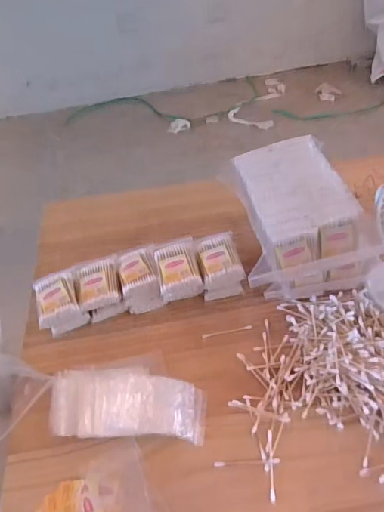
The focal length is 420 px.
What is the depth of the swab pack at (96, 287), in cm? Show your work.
Edges: (92, 261), (103, 307)
True span ≈ 7.0 cm
Apparent span = √((103 − 92)² + (307 − 261)²) = 47 px
Distance from the camera = focal length × true span ÷ apparent span = 420 × 7.0 ÷ 47 = 62.6 cm
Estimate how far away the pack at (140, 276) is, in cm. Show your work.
Edges: (133, 250), (146, 312)
True span ≈ 9.6 cm
Apparent span = √((146 − 133)² + (312 − 250)²) = 63 px
Distance from the camera = focal length × true span ÷ apparent span = 420 × 9.6 ÷ 63 = 64.0 cm
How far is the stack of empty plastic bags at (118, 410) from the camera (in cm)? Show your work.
Edges: (50, 400), (205, 408)
True span ≈ 18.9 cm
Apparent span = √((205 − 50)² + (408 − 400)²) = 155 px
Distance from the camera = focal length × true span ÷ apparent span = 420 × 18.9 ÷ 155 = 51.2 cm
